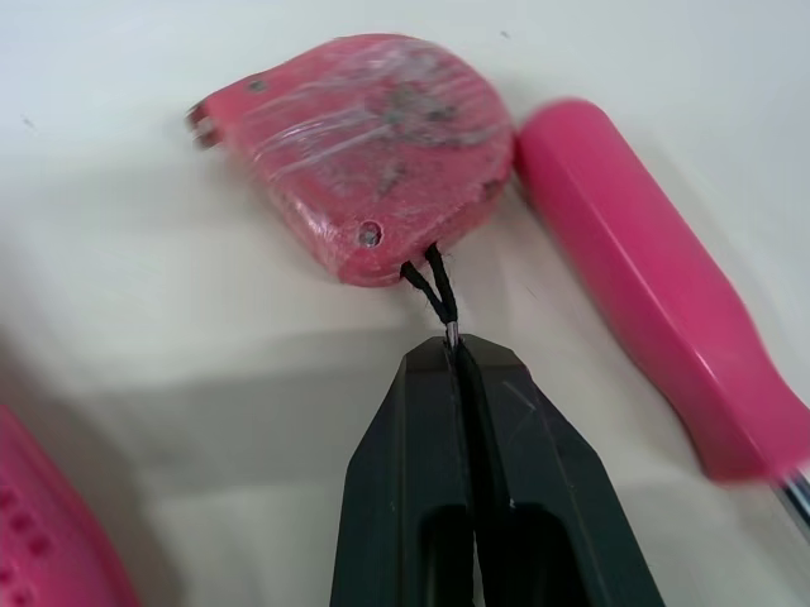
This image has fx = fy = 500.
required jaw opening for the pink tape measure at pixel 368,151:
5.5 cm
